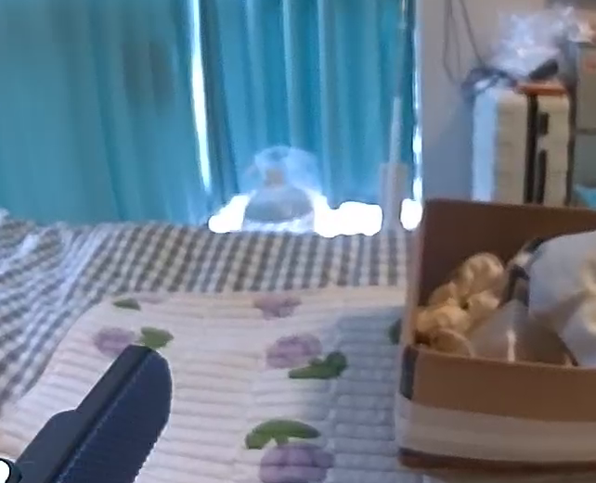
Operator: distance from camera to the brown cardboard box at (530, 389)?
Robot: About 1.0 ft
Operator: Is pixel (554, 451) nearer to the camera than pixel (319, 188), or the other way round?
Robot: Pixel (554, 451)
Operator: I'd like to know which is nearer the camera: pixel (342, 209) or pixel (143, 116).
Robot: Pixel (143, 116)
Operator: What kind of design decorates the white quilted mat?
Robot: Purple flowers with green leaves
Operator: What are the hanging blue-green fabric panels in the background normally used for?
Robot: They are curtains, used to block light and give privacy at a window.
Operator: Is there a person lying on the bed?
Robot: No, nobody is there.
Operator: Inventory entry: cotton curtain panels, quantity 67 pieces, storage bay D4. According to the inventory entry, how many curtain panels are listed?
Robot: 67 pieces
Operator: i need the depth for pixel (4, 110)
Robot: About 4.0 ft
